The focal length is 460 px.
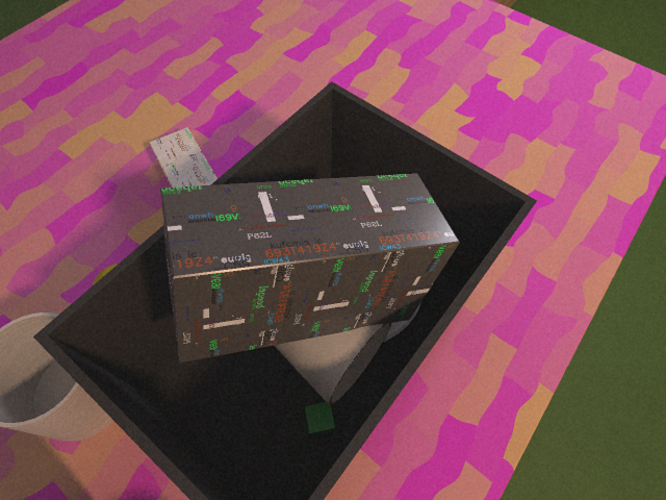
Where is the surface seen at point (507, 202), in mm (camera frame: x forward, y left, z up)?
(359, -137, 37)

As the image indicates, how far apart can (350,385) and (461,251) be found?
169 millimetres

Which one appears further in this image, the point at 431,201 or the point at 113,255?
the point at 113,255

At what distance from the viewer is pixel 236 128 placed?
601 millimetres

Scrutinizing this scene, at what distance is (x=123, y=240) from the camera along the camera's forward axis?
0.52m

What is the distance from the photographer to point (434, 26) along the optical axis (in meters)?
0.71

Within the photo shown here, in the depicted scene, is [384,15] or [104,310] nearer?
[104,310]

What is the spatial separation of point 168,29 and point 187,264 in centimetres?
60.1

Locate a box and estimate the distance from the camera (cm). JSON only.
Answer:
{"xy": [298, 258], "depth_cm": 24.9}

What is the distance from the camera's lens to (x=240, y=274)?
240 millimetres

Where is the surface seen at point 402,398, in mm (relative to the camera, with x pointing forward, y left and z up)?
(440, -66, -142)

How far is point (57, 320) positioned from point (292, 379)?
8.61 inches

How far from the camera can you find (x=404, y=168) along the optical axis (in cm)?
41.3

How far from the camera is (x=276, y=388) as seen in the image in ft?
1.44

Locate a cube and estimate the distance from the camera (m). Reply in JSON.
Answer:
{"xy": [319, 419], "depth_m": 0.405}

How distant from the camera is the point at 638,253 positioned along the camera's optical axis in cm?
123.2

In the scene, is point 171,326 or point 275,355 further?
point 275,355

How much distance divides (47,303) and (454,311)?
419 mm

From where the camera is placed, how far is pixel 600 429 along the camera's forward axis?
3.330 feet
